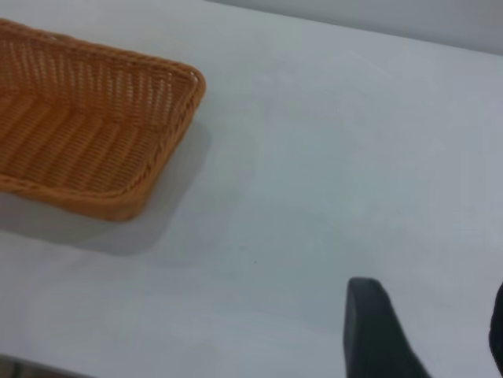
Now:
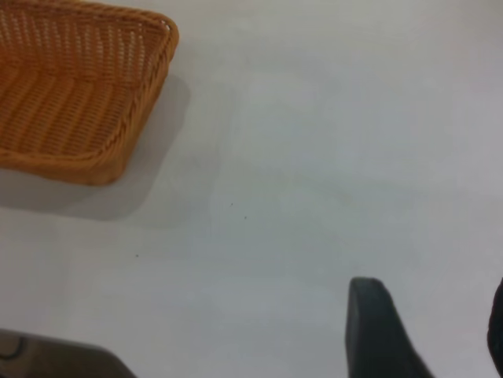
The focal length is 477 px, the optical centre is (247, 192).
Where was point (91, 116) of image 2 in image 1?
[116, 155]
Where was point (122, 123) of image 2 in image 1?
[148, 164]
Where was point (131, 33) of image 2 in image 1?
[161, 81]
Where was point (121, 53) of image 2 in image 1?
[149, 99]
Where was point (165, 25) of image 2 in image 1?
[193, 76]
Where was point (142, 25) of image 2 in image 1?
[172, 75]
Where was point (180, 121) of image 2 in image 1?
[199, 165]
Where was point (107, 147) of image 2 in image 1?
[131, 187]
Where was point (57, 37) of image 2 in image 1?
[91, 79]
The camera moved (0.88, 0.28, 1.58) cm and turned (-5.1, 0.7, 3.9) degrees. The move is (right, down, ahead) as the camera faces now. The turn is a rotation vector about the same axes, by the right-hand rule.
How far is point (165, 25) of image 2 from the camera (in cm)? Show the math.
Match in image 1: (193, 76)
Lens distortion: small
With the camera's turn undone = (193, 76) rotated by (5.1, -0.7, -3.9) degrees = (176, 34)
Disparity in x = 176 - 165 = 11 px
Pixels from centre = 176 - 247 = -71 px
Depth = (focal length * move right - pixels from centre * move ahead) / disparity = (477 * 0.88 - (-71) * 1.58) / 11 = (419.76 - (-112.18)) / 11 = 531.94 / 11 = 48.4 cm
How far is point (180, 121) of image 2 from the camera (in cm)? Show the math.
Match in image 1: (199, 165)
Lens distortion: small
With the camera's turn undone = (199, 165) rotated by (5.1, -0.7, -3.9) degrees = (189, 126)
Disparity in x = 189 - 180 = 9 px, too small to triangulate
Estimated depth ≈ 53.0 cm
